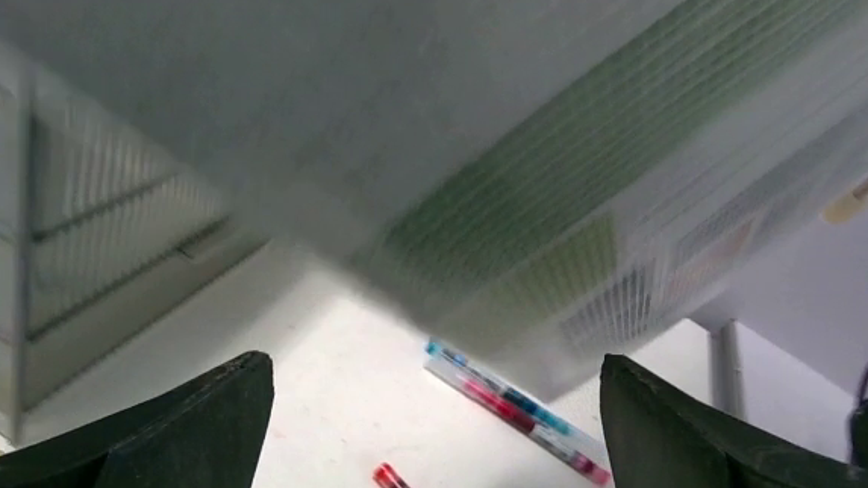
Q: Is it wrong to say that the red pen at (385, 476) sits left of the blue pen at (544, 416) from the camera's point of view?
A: No
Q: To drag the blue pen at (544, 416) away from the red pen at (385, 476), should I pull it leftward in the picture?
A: No
